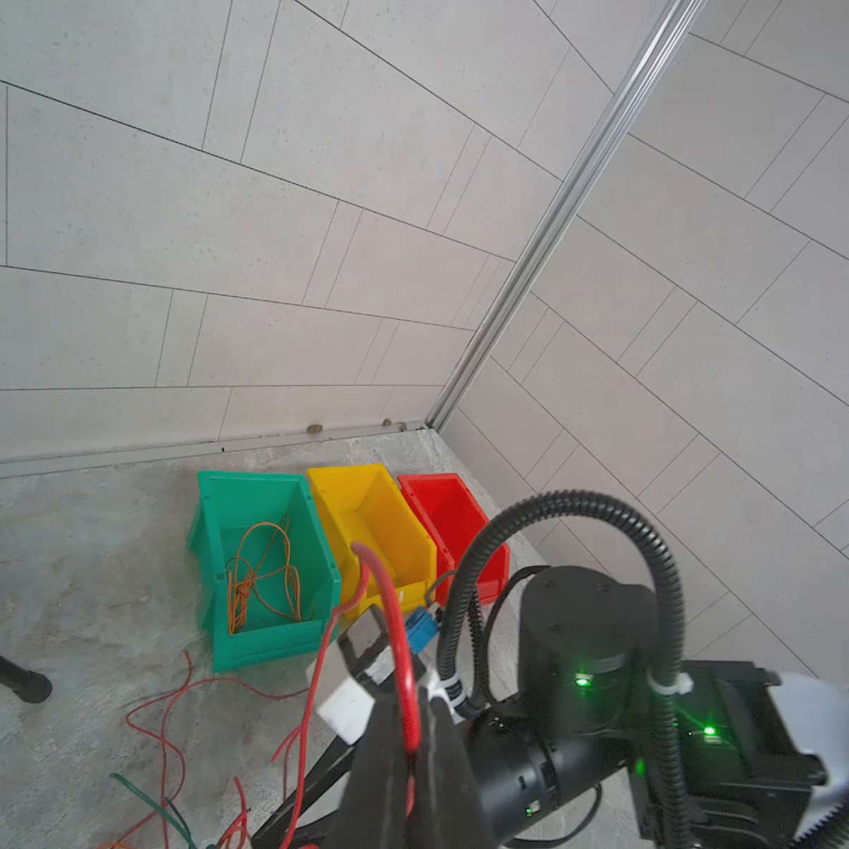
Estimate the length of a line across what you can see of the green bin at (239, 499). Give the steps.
Real size ≈ 18.1 cm
Edges: (248, 473), (281, 657)
Size in pixels = √((281 - 248)² + (657 - 473)²) = 187 px
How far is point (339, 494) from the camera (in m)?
0.619
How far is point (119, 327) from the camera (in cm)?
48.6
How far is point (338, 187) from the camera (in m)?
0.524
